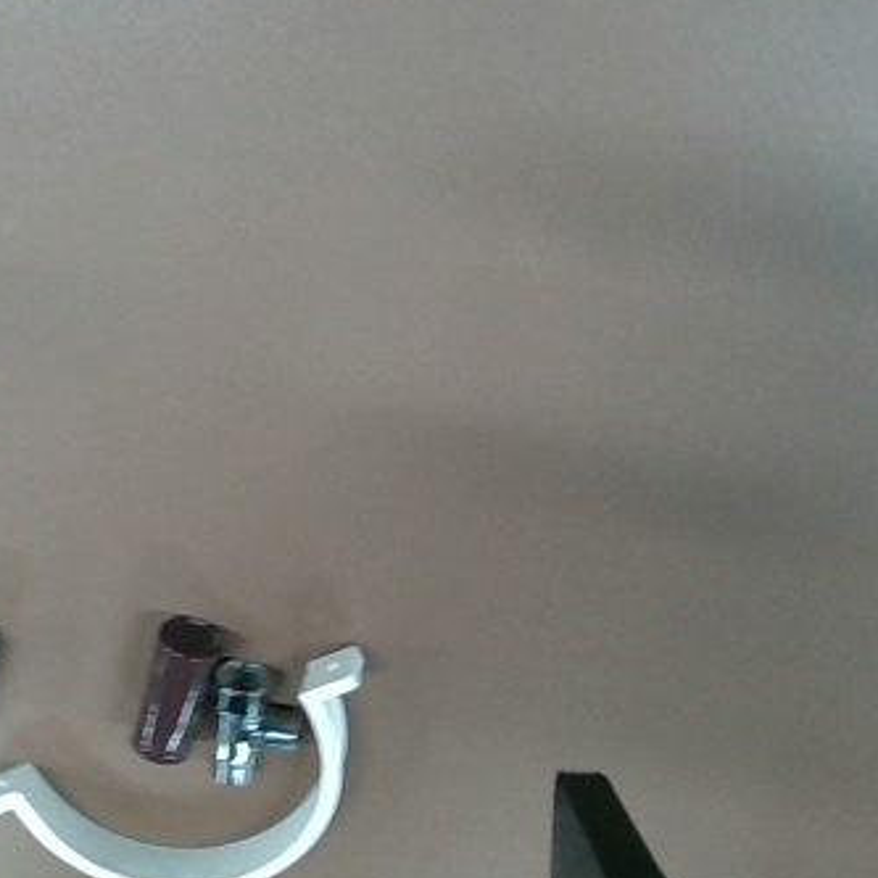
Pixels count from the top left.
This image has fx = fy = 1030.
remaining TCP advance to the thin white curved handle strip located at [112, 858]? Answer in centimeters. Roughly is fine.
roughly 32 cm
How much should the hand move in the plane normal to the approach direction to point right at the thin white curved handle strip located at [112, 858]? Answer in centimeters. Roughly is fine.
left by 9 cm; down by 17 cm
